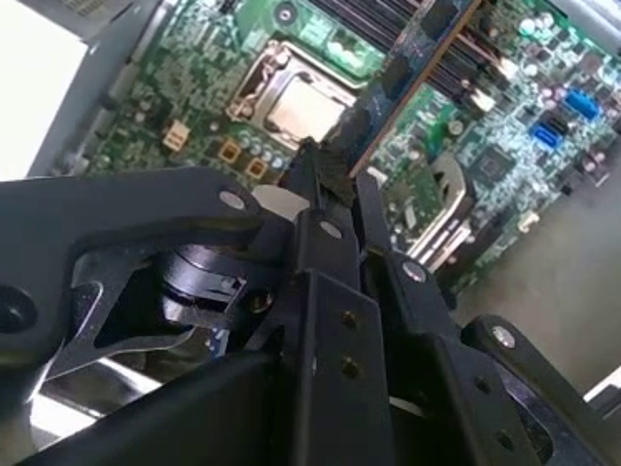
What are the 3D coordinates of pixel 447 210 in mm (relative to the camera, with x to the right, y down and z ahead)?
(67, -11, 323)

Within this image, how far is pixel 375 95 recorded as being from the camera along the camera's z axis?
6.30 inches

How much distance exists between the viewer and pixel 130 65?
363 mm

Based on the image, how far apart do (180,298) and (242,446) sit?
0.130ft

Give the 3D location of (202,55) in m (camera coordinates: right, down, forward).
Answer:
(-0.059, -0.096, 0.353)

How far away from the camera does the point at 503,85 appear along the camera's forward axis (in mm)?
339

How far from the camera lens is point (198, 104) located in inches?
14.48

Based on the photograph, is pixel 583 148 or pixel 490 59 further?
pixel 583 148

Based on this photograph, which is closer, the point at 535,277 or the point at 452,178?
the point at 452,178

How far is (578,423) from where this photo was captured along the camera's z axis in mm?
100

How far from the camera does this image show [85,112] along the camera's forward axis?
0.321 meters

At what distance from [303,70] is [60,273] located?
293 mm

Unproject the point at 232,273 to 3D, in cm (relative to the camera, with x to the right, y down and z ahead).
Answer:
(-1.3, 0.7, 10.9)

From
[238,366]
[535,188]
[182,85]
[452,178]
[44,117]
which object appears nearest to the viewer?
[238,366]

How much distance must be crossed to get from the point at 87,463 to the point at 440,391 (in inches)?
1.84

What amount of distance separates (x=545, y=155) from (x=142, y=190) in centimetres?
32.9

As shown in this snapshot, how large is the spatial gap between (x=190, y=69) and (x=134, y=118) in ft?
0.149

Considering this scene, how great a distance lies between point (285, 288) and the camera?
10.6cm

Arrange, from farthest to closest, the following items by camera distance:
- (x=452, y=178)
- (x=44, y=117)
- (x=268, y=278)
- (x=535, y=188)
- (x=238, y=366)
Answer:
(x=535, y=188), (x=452, y=178), (x=44, y=117), (x=268, y=278), (x=238, y=366)

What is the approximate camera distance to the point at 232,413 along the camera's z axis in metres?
0.077

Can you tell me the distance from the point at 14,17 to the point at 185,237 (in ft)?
0.477

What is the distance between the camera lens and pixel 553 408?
0.333 ft

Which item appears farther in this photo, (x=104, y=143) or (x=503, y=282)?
(x=503, y=282)
